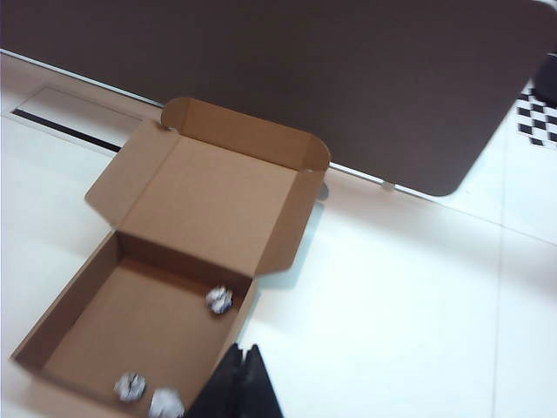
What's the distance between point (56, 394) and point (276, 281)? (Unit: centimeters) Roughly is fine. 29 centimeters.
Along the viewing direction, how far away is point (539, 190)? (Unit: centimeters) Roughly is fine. 75 centimeters.
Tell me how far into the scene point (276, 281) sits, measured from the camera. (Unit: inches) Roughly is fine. 22 inches.
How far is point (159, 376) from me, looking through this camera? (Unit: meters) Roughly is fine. 0.47 meters.
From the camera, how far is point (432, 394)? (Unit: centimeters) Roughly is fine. 49 centimeters.
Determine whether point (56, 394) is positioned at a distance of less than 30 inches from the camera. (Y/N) Y.
